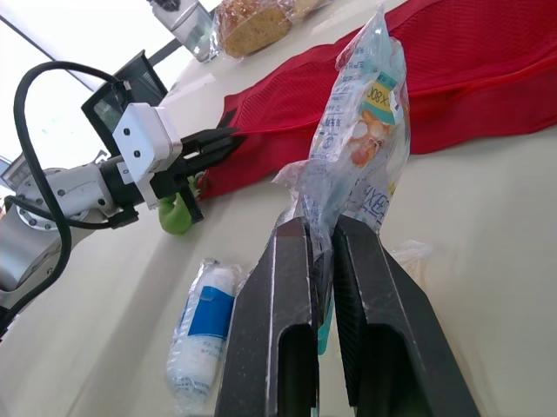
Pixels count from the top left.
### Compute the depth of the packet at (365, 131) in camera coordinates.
0.097 m

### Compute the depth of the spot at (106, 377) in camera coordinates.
0.315 m

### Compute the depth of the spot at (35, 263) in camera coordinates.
0.285 m

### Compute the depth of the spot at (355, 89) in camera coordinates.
0.100 m

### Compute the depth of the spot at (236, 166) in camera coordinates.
0.354 m

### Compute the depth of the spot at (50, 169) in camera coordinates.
0.296 m

